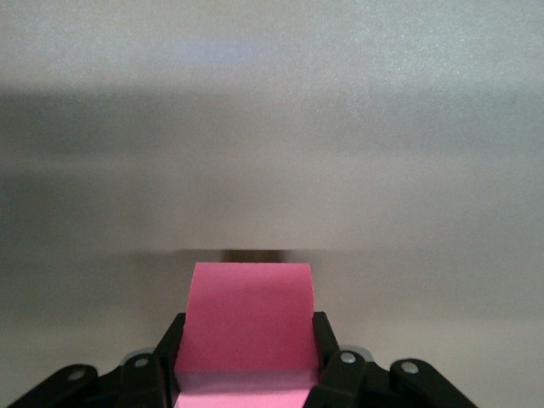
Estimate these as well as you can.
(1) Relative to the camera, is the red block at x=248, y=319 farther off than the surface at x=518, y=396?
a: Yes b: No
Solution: b
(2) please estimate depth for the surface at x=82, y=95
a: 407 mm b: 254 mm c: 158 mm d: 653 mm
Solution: c
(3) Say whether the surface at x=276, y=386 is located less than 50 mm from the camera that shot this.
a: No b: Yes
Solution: a
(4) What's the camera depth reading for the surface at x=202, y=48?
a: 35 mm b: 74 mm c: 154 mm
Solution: c
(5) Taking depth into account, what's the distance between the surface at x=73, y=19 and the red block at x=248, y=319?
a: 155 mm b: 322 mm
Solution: a
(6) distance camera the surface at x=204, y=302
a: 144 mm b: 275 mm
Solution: a
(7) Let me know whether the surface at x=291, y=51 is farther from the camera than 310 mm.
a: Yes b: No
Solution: b
